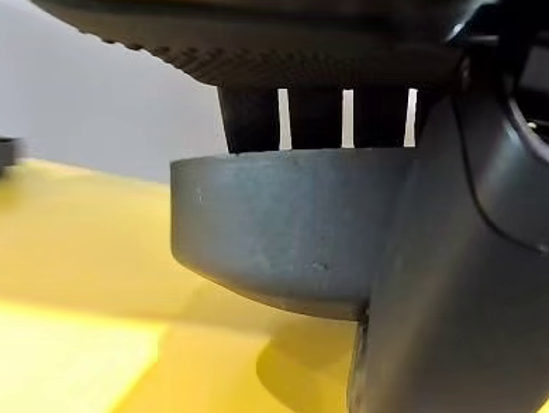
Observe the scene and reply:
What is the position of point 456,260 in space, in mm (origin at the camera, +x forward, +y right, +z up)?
(71, 32, -10)

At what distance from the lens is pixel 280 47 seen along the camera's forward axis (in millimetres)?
67

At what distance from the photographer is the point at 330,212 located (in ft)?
0.316

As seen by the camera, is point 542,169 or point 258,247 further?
point 258,247

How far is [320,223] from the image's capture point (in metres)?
0.098

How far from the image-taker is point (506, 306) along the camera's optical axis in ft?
0.224

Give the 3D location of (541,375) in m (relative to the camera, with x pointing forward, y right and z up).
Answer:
(0.074, 0.049, -0.032)

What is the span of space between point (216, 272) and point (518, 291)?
0.073 metres

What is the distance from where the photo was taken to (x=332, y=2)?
0.056m

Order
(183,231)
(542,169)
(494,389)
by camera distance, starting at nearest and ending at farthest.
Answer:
(542,169), (494,389), (183,231)

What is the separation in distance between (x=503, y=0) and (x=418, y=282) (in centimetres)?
5.2

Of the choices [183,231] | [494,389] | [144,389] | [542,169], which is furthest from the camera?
[144,389]

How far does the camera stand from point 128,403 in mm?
166

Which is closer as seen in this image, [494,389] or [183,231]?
[494,389]

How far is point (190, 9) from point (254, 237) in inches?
2.17

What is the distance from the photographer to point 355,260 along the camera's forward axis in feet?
0.319

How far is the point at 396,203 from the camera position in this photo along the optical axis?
89 millimetres

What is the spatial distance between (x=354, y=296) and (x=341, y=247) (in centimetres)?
1.2

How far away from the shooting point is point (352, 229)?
96mm

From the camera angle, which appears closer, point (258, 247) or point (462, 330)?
point (462, 330)

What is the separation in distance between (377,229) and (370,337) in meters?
0.025

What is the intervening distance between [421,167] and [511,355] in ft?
0.125

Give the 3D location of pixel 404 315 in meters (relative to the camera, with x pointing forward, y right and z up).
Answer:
(0.085, 0.026, -0.022)
